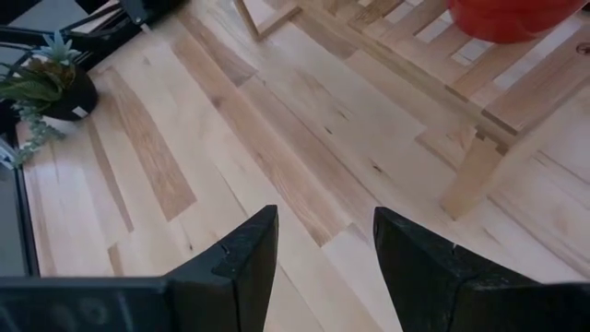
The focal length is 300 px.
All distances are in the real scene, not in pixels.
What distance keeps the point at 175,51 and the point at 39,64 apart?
0.656 ft

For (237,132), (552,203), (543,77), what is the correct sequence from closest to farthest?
(543,77), (552,203), (237,132)

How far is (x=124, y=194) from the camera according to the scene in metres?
0.42

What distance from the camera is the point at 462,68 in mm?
164

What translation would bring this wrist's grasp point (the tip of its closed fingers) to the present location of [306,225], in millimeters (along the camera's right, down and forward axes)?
(-1, 44, 222)

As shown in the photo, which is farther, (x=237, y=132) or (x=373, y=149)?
(x=237, y=132)

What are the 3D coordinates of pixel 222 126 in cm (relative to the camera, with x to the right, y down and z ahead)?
(-10.7, -6.0, 42.6)

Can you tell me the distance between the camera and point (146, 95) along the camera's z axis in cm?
50.4

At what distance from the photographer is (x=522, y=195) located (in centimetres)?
28.3

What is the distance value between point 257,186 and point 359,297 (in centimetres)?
17.1

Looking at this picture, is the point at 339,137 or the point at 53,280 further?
the point at 339,137

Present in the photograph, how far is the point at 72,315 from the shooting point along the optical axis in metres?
0.04

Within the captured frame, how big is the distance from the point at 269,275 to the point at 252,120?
1.131 feet

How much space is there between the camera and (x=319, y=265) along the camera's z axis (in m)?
0.31

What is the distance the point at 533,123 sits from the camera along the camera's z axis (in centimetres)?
14.4

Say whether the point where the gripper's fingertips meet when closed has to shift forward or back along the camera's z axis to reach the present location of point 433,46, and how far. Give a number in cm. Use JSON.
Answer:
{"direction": "forward", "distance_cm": 6.6}

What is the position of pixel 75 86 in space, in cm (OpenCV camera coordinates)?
(-36.2, -13.5, 48.0)

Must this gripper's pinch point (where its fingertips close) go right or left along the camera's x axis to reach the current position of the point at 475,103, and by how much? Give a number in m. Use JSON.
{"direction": "right", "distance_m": 0.082}

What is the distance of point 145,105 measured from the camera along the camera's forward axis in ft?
1.62

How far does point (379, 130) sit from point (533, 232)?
0.587 ft

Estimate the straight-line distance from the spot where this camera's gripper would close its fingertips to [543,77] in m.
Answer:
0.14

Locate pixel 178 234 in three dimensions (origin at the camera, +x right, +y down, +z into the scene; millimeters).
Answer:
(-149, 82, 371)

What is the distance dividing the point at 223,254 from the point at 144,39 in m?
0.65

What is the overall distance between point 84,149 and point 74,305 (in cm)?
56.3

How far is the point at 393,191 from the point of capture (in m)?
0.32

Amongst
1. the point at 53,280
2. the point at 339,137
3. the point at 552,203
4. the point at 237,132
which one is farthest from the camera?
the point at 237,132

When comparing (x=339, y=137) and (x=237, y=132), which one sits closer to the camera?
(x=339, y=137)
